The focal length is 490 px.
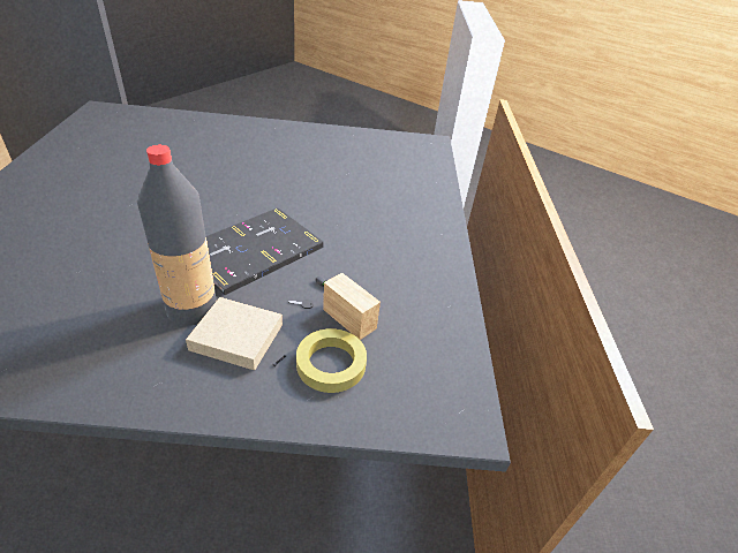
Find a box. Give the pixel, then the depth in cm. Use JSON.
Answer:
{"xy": [235, 333], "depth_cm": 81.3}

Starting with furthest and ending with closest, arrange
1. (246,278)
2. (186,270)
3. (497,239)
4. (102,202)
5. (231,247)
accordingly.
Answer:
(497,239) > (102,202) > (231,247) > (246,278) > (186,270)

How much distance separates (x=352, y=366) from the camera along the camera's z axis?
0.79 metres

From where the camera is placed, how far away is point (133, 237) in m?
1.03

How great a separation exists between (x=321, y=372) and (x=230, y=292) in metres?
0.27

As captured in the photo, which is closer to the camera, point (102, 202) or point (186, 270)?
point (186, 270)

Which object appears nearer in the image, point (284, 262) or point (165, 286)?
point (165, 286)

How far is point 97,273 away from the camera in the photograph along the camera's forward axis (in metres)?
0.94

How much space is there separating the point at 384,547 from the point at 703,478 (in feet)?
3.34

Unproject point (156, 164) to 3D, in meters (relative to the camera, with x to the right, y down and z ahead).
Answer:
(-0.297, -0.157, 0.684)

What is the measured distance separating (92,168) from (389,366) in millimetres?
925

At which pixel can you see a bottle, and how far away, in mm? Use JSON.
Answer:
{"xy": [177, 240], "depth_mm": 738}

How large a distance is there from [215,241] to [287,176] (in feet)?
1.09

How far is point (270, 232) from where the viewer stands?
1.06 meters

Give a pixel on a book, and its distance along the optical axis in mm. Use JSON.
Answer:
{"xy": [257, 249], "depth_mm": 1007}

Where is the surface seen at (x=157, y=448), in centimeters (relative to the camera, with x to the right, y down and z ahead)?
(-61.9, 50.5, 143.3)

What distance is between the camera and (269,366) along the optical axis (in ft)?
2.63

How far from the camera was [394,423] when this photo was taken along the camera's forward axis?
741 millimetres

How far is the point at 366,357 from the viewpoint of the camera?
0.80m

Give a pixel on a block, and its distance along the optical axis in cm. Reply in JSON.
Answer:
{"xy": [351, 305], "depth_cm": 83.5}

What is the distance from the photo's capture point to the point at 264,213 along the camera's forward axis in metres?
1.11
